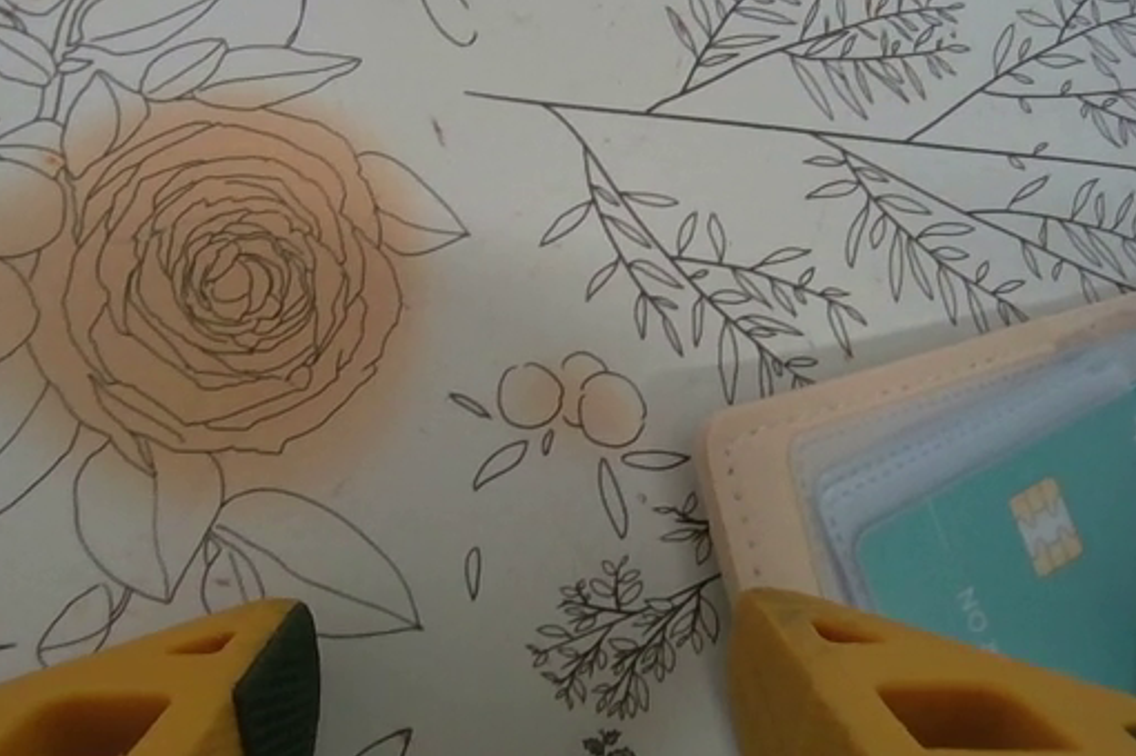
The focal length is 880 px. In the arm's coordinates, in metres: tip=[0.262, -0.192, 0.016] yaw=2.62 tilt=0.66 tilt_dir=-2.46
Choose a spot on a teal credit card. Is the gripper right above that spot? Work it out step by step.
Teal credit card: pixel (1070, 556)
Where the gripper would land: (499, 622)
Offset right in the picture: about 0.075 m
Offset up in the picture: about 0.005 m
Picture right, in the arm's axes = (cos(yaw), sin(yaw)) = (cos(2.62), sin(2.62)) = (-0.867, 0.498)
Picture up, in the arm's axes = (-sin(yaw), cos(yaw)) = (-0.498, -0.867)
Move = offset right * picture right + offset up * picture up = 0.075 * (-0.867, 0.498) + 0.005 * (-0.498, -0.867) = (-0.068, 0.033) m
Goal = tip + move = (0.262, -0.192) + (-0.068, 0.033) = (0.194, -0.159) m
Distance to move = sqrt((-0.068)^2 + 0.033^2) = 0.076 m
Lined up (within 0.02 m)? 0.076 >= 0.02, so no
